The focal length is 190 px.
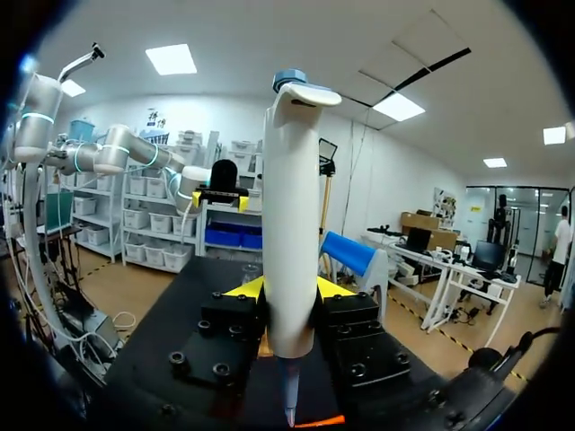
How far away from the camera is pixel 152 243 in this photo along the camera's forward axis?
197.1 cm

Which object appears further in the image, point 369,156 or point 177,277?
point 369,156

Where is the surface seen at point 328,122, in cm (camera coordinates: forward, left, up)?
(277.7, -59.1, 140.9)

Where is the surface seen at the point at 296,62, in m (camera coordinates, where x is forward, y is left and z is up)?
(1.607, -0.059, 1.615)

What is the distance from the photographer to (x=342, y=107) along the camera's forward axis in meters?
2.51

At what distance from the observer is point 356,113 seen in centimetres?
260.9

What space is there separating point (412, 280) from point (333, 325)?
10.737 ft

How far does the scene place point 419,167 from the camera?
3318 millimetres

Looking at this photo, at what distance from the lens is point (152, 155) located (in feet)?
2.08

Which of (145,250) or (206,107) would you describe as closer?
(145,250)

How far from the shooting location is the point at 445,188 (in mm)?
3606

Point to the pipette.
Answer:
[291, 225]

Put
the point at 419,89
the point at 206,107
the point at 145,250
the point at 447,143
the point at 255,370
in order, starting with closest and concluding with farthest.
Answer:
the point at 255,370
the point at 419,89
the point at 145,250
the point at 206,107
the point at 447,143

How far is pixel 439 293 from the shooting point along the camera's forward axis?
50.56 inches

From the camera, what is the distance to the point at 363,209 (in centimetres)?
301.1

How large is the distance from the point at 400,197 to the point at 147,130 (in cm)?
457.2

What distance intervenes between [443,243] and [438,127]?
201.0 centimetres

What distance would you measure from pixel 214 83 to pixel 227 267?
8.221 feet
